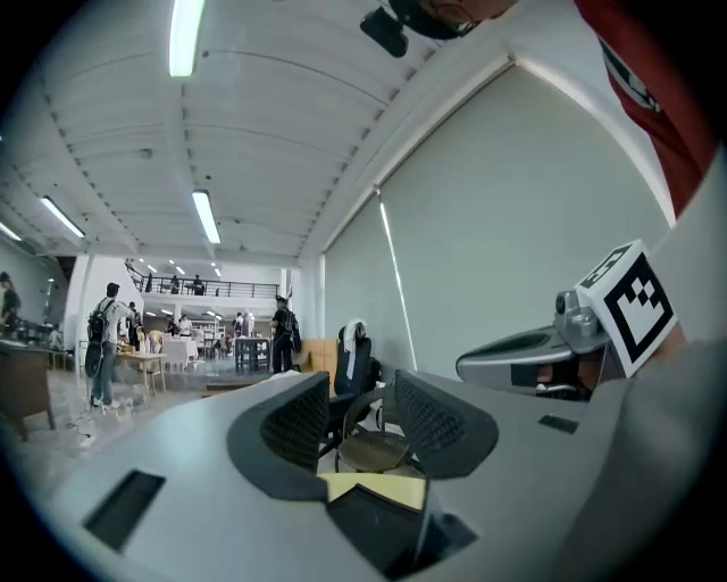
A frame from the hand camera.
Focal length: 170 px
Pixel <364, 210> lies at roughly 2394 millimetres from the camera.
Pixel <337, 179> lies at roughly 2365 millimetres from the camera.
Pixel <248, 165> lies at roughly 1781 millimetres from the camera.
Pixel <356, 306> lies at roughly 2443 millimetres from the camera.
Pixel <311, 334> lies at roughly 3398 millimetres from the camera.
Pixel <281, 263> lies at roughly 4254 millimetres from the camera.
